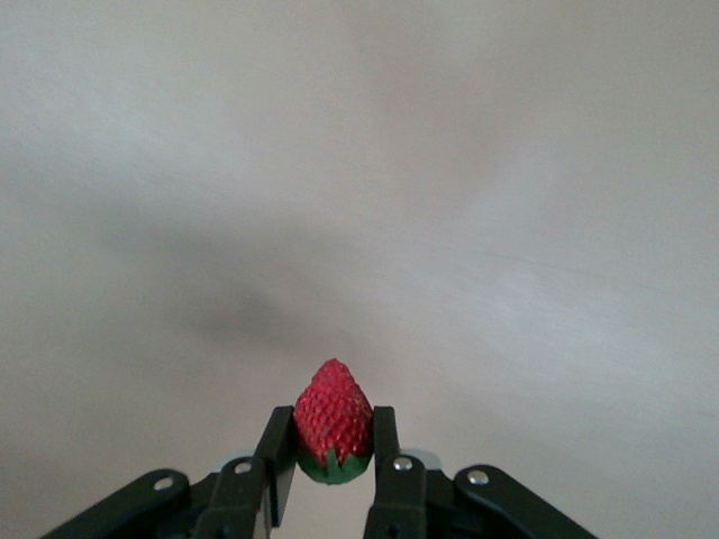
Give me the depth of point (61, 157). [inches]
~11.8 inches.
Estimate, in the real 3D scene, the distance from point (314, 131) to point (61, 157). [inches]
~7.0 inches.
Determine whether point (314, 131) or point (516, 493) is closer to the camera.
Point (516, 493).
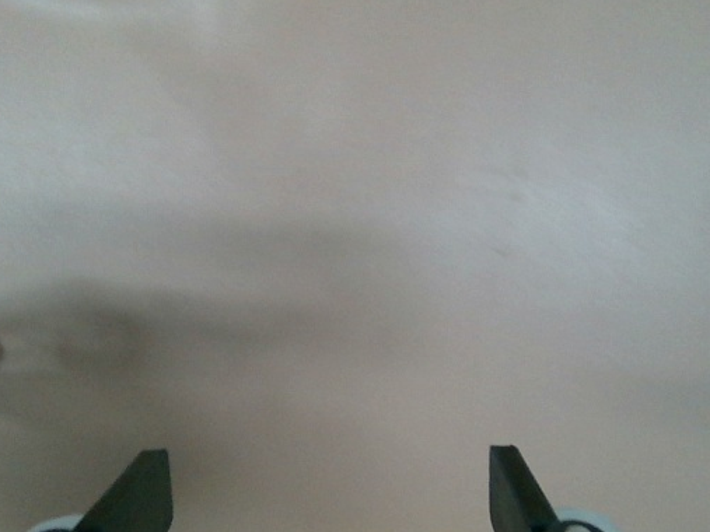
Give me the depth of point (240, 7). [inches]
~18.5 inches.
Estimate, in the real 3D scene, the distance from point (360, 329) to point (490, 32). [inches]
~11.0 inches.
